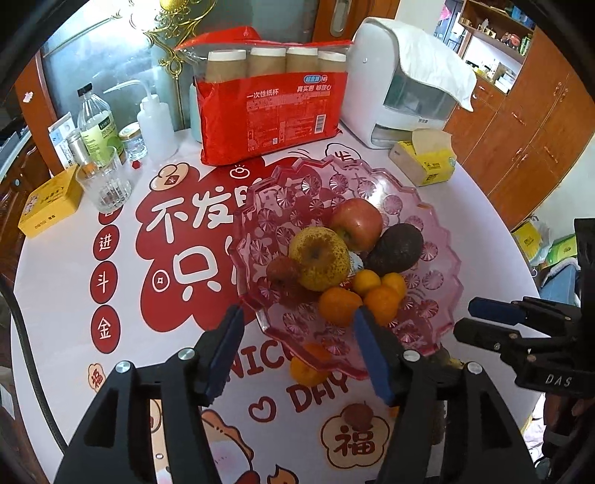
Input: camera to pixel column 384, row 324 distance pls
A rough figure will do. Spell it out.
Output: Two hundred twenty millimetres.
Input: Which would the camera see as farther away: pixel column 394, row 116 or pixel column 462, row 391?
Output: Pixel column 394, row 116.
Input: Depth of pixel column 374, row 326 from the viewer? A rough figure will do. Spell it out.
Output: Ninety-seven millimetres.
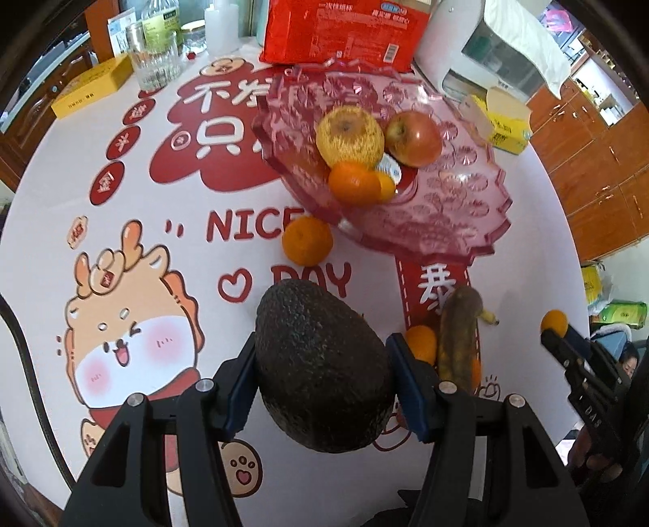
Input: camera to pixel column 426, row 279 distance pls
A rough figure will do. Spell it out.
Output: Two hundred thirty-eight millimetres.
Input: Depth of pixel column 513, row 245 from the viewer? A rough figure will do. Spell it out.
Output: Two hundred eighty-five millimetres.
